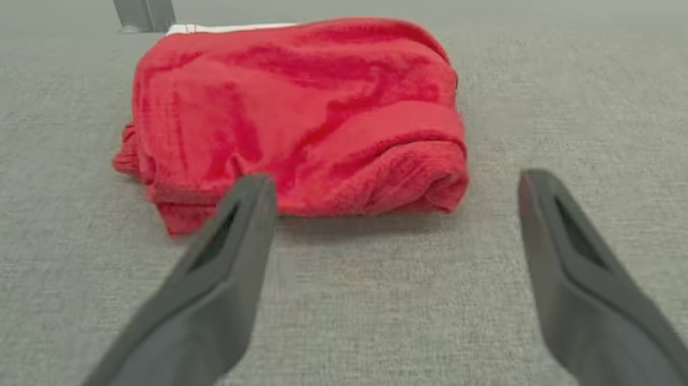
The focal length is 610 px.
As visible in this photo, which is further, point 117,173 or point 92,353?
point 117,173

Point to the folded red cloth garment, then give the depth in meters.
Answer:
[302,111], 0.276 meters

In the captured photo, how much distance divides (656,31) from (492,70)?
0.149m

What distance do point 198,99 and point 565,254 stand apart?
21.3cm

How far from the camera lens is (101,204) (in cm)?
28.5

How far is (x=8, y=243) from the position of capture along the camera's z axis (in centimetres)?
27.0

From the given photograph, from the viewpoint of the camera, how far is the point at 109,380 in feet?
0.238

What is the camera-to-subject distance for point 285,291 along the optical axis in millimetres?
241

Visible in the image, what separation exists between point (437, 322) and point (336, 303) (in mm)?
39

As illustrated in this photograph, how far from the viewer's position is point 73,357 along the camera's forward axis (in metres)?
0.225

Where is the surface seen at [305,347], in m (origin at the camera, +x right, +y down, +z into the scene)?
(-0.013, 0.055, 0.223)

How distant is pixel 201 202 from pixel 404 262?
0.282 ft

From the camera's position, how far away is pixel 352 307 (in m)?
0.235

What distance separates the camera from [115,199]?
287mm

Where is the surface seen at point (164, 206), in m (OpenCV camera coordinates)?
(-0.074, 0.006, 0.256)

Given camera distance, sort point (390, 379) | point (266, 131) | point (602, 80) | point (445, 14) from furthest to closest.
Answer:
1. point (445, 14)
2. point (602, 80)
3. point (266, 131)
4. point (390, 379)

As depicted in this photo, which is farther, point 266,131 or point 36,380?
point 266,131

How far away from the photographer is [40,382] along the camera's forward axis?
0.716ft
